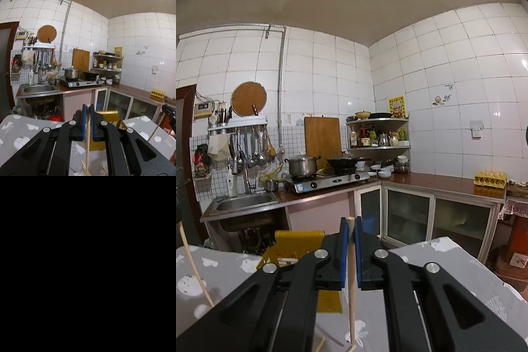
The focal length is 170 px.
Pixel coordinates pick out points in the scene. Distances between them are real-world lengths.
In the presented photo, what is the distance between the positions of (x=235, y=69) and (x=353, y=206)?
182.1 cm

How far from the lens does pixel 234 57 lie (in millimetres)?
1068

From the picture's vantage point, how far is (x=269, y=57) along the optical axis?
130.4 cm

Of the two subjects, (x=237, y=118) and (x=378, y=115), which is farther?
(x=378, y=115)

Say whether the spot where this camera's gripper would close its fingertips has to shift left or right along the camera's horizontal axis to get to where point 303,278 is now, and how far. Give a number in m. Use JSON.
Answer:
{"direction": "left", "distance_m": 0.018}

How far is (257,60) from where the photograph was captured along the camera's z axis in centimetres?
123.0

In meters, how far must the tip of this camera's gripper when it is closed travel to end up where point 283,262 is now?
0.29

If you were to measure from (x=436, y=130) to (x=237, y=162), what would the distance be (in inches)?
76.99

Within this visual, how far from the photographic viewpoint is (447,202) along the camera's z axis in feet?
3.59

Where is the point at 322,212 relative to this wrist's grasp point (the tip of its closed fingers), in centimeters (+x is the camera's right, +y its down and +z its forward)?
(-23.4, 25.2, 115.9)

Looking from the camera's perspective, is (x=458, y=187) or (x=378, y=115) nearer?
(x=458, y=187)

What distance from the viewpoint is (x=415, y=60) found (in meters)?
1.56

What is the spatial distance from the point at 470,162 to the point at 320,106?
5.597ft

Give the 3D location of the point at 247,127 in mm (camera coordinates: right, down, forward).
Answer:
(-952, -446, 1270)

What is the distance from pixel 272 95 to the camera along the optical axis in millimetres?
1414

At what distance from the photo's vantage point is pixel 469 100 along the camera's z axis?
1.22 m

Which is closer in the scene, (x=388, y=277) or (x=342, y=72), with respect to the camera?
(x=388, y=277)

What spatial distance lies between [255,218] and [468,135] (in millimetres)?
1959

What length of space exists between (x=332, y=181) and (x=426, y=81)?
1519 millimetres

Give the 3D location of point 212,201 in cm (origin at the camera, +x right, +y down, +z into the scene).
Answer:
(-118.4, 21.4, 103.7)

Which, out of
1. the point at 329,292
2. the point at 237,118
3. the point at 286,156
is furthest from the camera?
the point at 286,156

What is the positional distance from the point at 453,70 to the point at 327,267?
6.453 feet

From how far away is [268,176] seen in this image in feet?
4.69

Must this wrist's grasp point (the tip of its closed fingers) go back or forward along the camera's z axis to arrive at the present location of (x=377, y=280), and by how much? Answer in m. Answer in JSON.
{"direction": "back", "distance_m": 0.069}

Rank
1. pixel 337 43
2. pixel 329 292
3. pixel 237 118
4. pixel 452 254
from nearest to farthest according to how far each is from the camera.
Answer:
pixel 329 292
pixel 452 254
pixel 237 118
pixel 337 43

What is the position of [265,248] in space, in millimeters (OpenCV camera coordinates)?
(-825, 691, 1339)

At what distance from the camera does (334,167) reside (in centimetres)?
157.5
